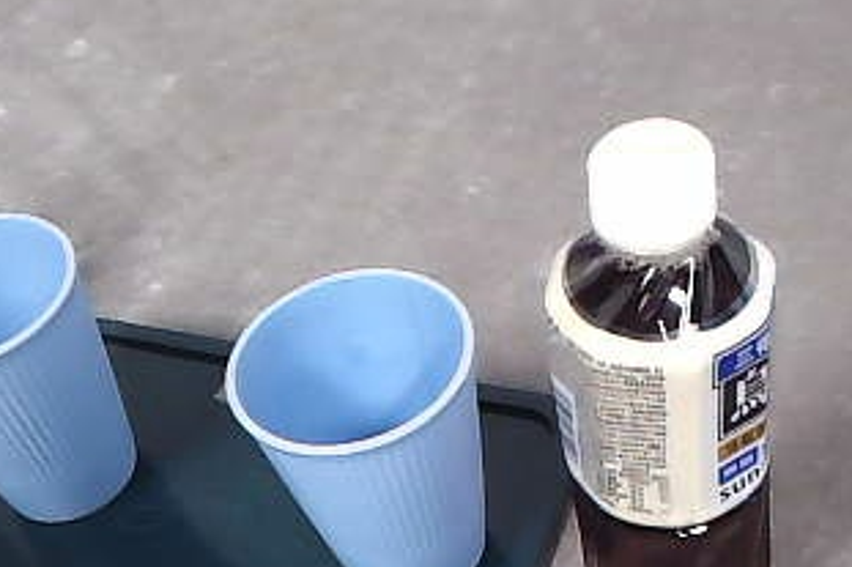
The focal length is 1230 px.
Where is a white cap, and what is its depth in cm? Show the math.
Pixel: (653, 165)
Edges: (647, 118), (656, 252)
Size in the image = √((656 − 647)² + (252 − 118)²) = 134 px
Real size ≈ 3.3 cm
Depth = focal length × real size / size in the image = 1230 × 3.3 / 134 = 30.3 cm
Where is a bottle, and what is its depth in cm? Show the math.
Pixel: (661, 297)
Edges: (558, 400), (766, 404)
Size in the image = √((766 − 558)² + (404 − 400)²) = 208 px
Real size ≈ 5.6 cm
Depth = focal length × real size / size in the image = 1230 × 5.6 / 208 = 33.1 cm
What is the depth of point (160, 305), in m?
0.590
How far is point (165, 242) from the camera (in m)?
0.617
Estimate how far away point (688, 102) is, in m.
0.631
